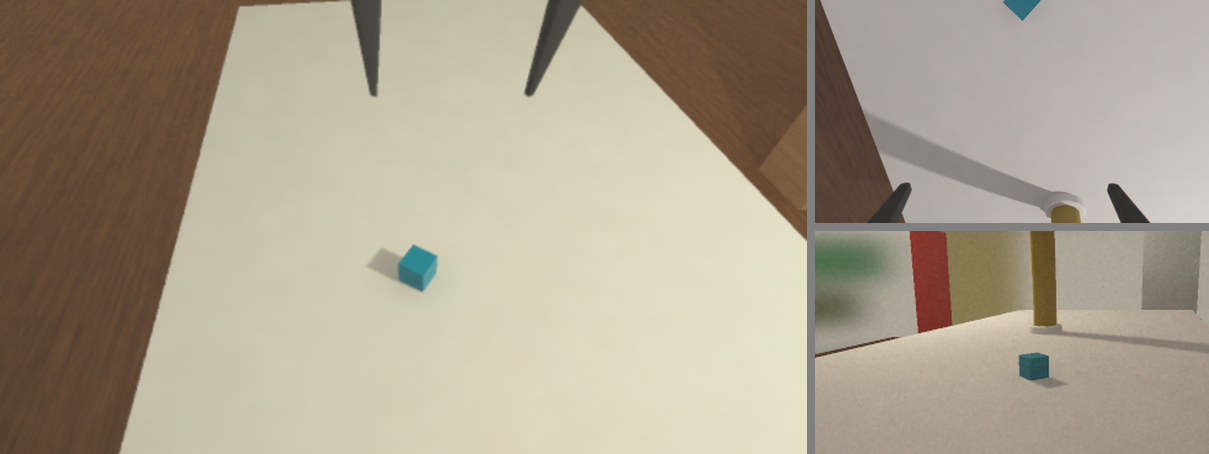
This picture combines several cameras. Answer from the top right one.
Which is closer: the surface at (1008, 40), the surface at (858, 163)? Reply in plain English. The surface at (1008, 40) is closest.
How long would a straight line from the surface at (1008, 40) to the surface at (858, 163) be? Reply in plain English. About 75.1 inches, straight-line.
Need depth of the surface at (1095, 126) from the camera. Reply in plain English. Close to 16.7 inches.
The surface at (1143, 60) from the surface at (1201, 77), distance? Reply in plain English. That's roughly 3.6 inches.
How far is the surface at (1143, 60) from where the picture was taken? Reply in plain English. I'd say 13.8 inches.
